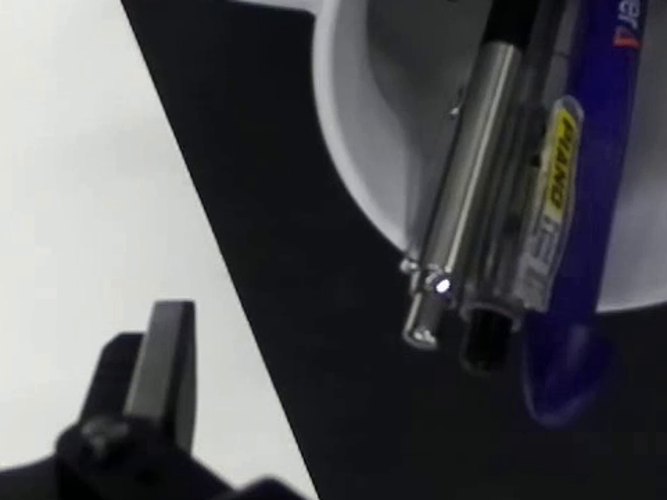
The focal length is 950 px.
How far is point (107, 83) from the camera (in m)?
0.27
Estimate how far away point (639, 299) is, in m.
0.17
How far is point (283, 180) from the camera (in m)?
0.27
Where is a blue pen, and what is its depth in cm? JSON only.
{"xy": [590, 115], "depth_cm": 16.6}
